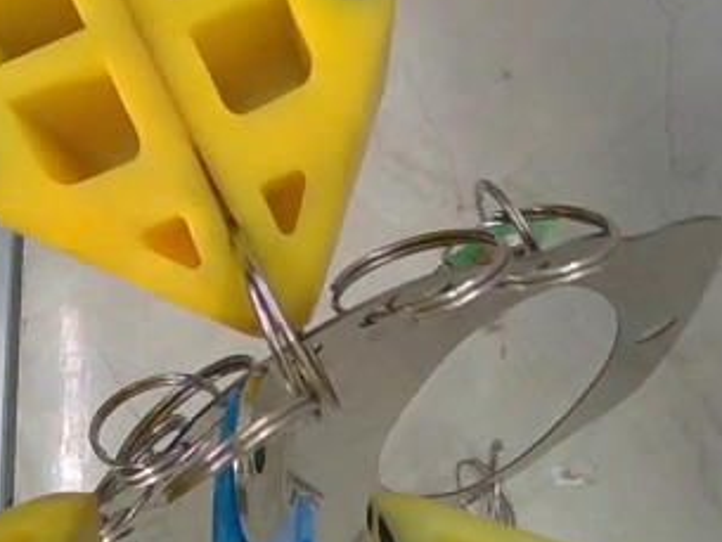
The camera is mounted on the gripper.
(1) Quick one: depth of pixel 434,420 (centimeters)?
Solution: roughly 28.4 centimeters
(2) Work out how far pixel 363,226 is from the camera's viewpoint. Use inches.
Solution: roughly 12.2 inches
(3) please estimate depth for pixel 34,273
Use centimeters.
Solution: roughly 31.0 centimeters
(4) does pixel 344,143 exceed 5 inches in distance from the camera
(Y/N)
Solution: N
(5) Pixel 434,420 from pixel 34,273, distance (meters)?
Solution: roughly 0.142 meters
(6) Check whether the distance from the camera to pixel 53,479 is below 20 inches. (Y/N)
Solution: Y
